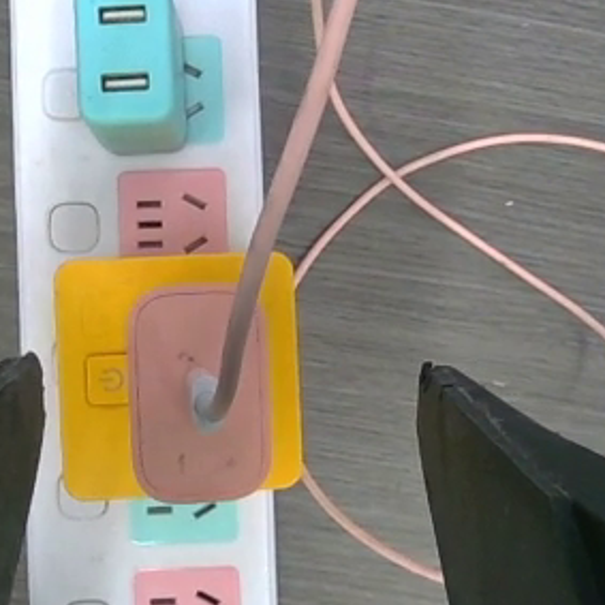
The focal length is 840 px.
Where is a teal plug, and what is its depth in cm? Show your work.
Pixel: (133, 105)
Edges: (78, 68), (183, 62)
Apparent size = sqrt((183 - 78)^2 + (68 - 62)^2) = 105 px
Physical size: about 2.7 cm
Distance = focal length * physical size / apparent size = 840 * 2.7 / 105 = 21.6 cm
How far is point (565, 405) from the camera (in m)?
0.30
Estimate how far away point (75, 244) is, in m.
0.26
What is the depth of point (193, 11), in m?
0.26
